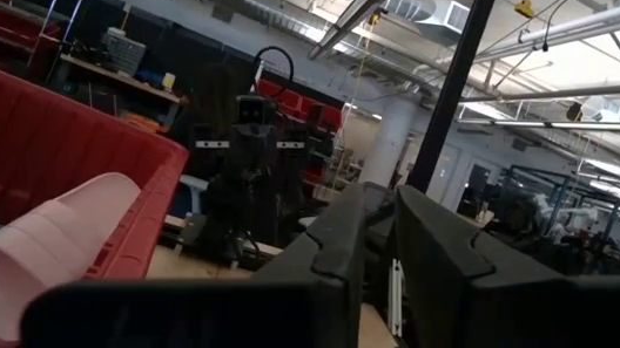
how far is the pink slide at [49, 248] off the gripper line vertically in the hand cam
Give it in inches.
7.0 inches down
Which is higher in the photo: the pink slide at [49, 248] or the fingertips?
The fingertips
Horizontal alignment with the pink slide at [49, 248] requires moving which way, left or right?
Left
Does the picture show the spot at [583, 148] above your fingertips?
Yes
